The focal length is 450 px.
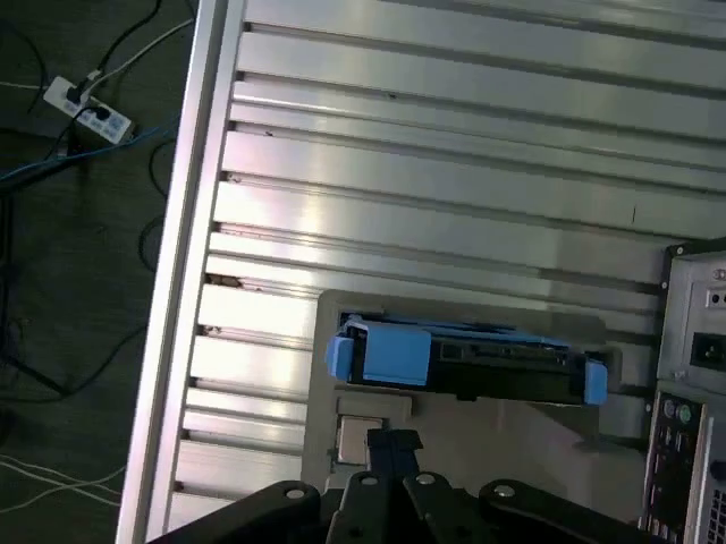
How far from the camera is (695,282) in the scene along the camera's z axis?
318mm

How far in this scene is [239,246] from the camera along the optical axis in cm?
34.8

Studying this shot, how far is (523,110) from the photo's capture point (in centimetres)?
35.1

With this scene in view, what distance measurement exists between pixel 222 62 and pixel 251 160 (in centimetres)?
8.0

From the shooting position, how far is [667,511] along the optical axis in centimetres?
31.0

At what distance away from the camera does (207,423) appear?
1.122 ft

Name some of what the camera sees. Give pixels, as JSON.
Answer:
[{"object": "small silver chip", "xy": [357, 436]}]

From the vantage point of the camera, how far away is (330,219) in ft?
1.142

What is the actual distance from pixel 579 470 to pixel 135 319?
1.136 meters

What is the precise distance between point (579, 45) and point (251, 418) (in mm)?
389

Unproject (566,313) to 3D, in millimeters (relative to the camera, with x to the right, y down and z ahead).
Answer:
(157, 28, 341)

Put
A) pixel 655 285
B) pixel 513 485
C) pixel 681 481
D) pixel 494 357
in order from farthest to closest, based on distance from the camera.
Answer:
1. pixel 655 285
2. pixel 681 481
3. pixel 494 357
4. pixel 513 485

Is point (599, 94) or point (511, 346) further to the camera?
point (599, 94)

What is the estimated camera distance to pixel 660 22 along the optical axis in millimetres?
355

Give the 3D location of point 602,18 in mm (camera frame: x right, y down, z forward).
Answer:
(193, -206, 355)

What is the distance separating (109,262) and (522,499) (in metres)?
1.290

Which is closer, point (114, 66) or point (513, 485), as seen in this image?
point (513, 485)

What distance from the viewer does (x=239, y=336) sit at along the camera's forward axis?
1.132 ft
